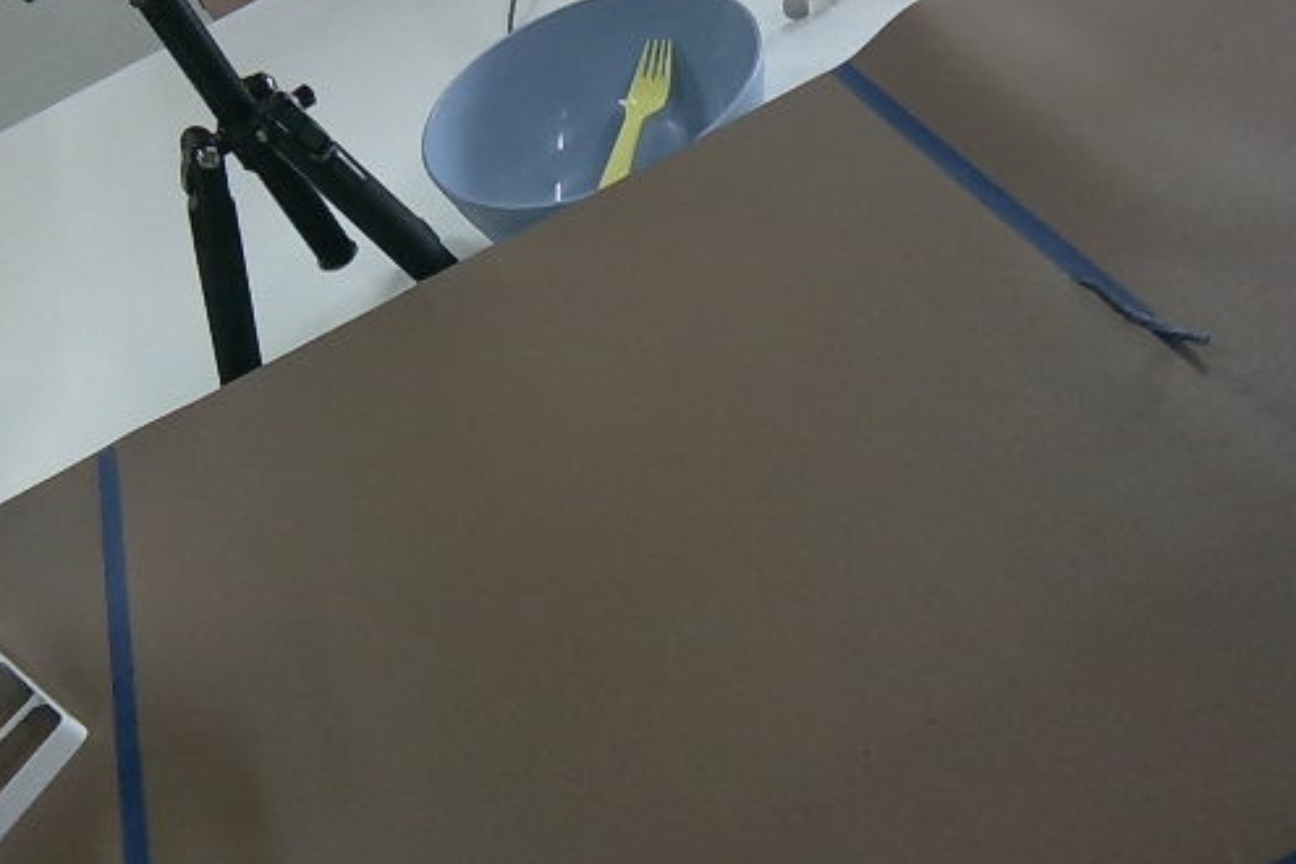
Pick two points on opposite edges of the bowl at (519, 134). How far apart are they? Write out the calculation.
Actual span ≈ 19.4 cm
Opposite edges: (430, 176), (746, 13)
Span in pixels = sqrt((746 - 430)^2 + (176 - 13)^2) = 356 px
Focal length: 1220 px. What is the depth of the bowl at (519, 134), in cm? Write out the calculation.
Depth = focal length * actual span / span in pixels = 1220 * 19.4 / 356 = 66.5 cm
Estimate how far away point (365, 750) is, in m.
0.422
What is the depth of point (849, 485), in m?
0.427
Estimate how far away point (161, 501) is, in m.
0.545
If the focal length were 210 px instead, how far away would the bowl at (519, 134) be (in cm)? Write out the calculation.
Depth = focal length * actual span / span in pixels = 210 * 19.4 / 356 = 11.4 cm
